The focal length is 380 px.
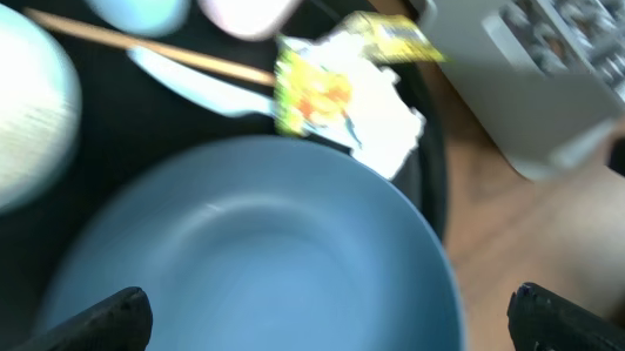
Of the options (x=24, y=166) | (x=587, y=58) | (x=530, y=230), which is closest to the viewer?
(x=24, y=166)

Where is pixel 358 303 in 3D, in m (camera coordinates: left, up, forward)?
(-0.031, -0.084, 0.249)

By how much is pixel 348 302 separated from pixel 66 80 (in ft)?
0.724

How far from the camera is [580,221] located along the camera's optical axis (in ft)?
1.089

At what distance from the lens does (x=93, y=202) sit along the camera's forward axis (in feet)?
0.756

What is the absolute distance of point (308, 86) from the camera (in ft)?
0.824

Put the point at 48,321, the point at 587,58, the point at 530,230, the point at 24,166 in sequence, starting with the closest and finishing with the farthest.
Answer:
the point at 48,321 → the point at 24,166 → the point at 587,58 → the point at 530,230

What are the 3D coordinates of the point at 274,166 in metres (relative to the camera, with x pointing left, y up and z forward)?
(0.024, 0.006, 0.244)

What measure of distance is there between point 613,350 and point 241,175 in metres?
0.204

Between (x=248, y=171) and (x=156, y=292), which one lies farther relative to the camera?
(x=248, y=171)

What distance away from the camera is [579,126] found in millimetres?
261

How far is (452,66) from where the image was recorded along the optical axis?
32.0cm

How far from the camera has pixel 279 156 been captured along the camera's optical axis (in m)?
0.240

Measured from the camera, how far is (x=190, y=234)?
0.231 metres

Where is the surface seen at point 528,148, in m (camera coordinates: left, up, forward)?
(-0.177, 0.022, 0.303)

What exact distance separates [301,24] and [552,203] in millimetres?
267

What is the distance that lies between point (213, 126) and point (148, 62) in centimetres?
5.8

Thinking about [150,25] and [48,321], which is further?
[150,25]

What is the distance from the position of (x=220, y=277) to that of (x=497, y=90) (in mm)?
251

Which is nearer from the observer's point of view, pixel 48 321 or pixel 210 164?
pixel 48 321

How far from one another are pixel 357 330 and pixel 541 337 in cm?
17.6

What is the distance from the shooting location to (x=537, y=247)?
311 millimetres

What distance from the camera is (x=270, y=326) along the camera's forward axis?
0.771 feet
